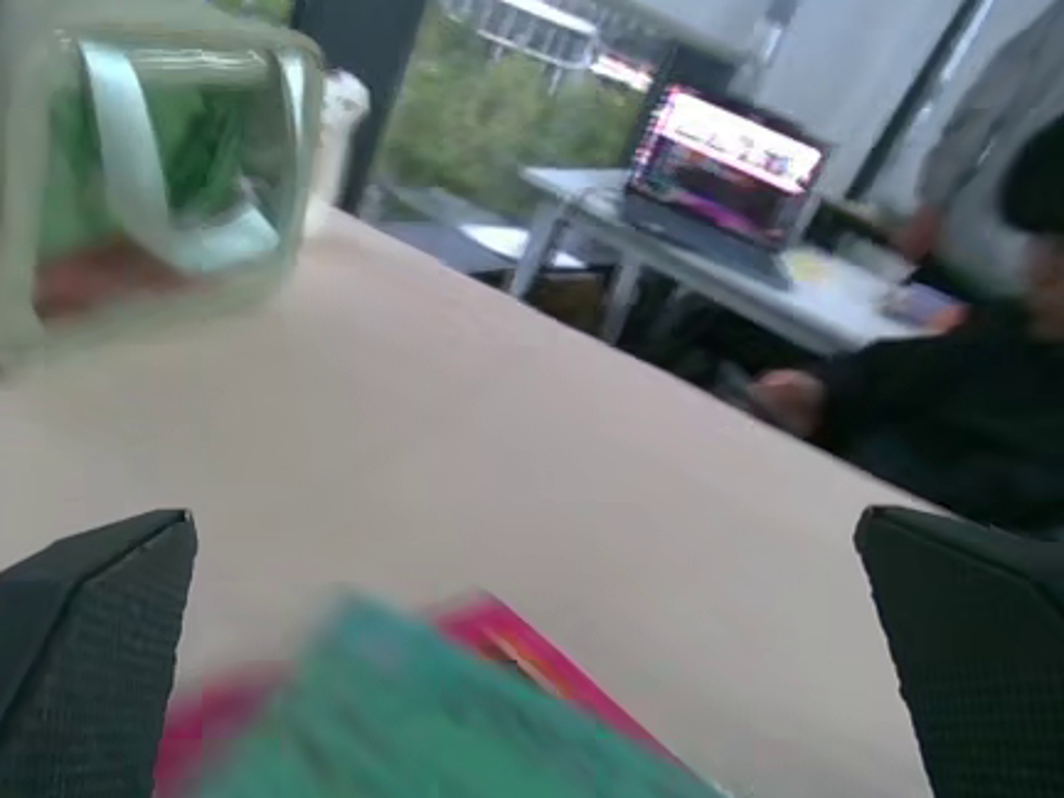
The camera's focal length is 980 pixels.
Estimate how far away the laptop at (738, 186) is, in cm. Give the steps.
Actual size ≈ 27.6 cm
Endpoints: (638, 146), (809, 215)
Apparent size = √((809 − 638)² + (215 − 146)²) = 184 px
Depth = focal length × actual size ÷ apparent size = 980 × 27.6 ÷ 184 = 147.0 cm
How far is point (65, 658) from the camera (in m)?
0.069
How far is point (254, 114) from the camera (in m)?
0.485
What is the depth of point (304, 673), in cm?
24.0
